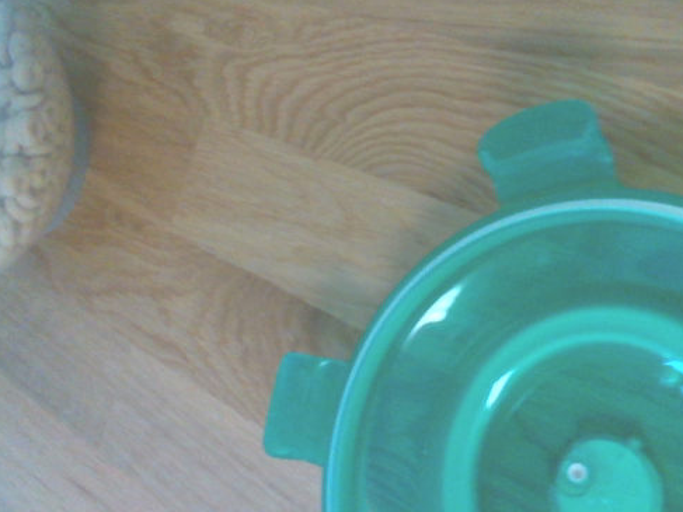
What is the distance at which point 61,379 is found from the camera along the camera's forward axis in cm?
38.8

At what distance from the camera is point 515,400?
0.247m

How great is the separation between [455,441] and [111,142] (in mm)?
213

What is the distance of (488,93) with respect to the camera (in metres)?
0.268

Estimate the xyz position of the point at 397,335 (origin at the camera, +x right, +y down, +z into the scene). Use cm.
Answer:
(1.7, 2.4, 25.2)

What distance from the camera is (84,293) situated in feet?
1.258

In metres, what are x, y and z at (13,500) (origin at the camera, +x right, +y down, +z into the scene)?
(-0.151, 0.113, 0.401)

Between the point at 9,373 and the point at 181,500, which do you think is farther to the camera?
the point at 9,373

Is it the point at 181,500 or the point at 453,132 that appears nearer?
the point at 453,132

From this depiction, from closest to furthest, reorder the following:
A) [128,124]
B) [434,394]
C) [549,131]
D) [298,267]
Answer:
[549,131]
[434,394]
[298,267]
[128,124]

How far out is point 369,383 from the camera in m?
0.255

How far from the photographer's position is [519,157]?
0.221 metres

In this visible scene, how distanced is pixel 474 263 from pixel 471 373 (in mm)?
36

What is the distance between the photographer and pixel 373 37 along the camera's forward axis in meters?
0.298

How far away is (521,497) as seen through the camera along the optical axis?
0.244 meters

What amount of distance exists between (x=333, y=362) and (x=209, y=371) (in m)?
0.085

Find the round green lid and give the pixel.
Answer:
(589, 442)

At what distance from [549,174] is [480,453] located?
0.087 metres
